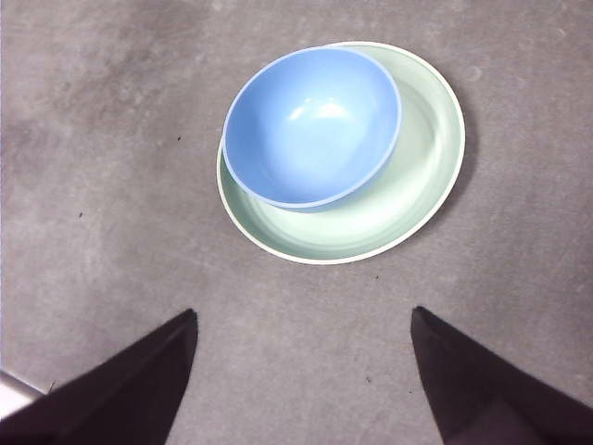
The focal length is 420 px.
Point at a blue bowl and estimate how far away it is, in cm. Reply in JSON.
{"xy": [311, 125], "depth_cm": 37.3}
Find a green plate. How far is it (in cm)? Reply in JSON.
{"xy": [357, 231], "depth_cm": 32.2}
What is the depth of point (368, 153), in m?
0.336
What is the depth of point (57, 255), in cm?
40.1
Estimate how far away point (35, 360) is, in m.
0.365
